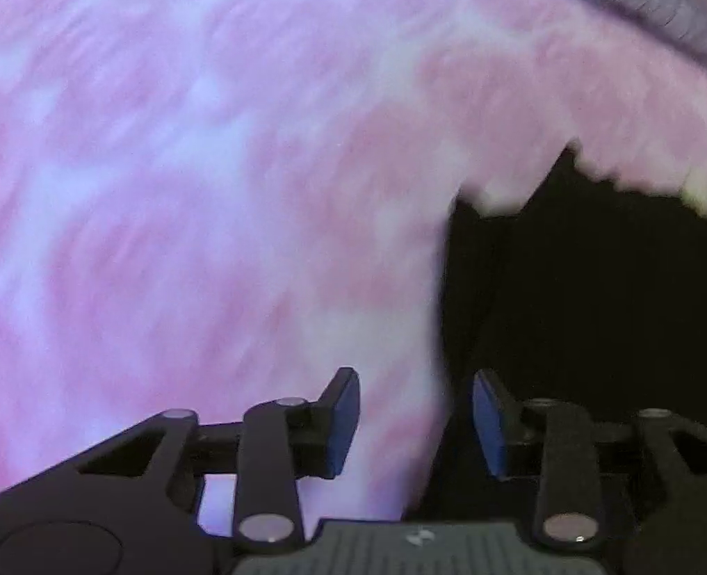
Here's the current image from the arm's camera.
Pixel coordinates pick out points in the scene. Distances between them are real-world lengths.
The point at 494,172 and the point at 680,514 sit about 28.4 centimetres from each other.
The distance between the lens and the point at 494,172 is 31.7 centimetres.
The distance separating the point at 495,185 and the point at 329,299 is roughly 13.8 centimetres.
